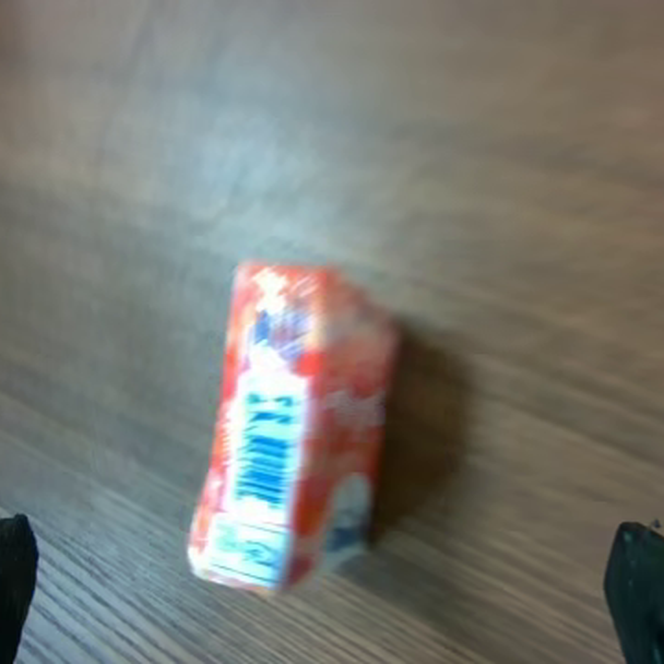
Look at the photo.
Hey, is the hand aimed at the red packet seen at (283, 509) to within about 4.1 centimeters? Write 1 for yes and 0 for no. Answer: 1
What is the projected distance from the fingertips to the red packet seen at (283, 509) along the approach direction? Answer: The red packet seen at (283, 509): 30 millimeters.
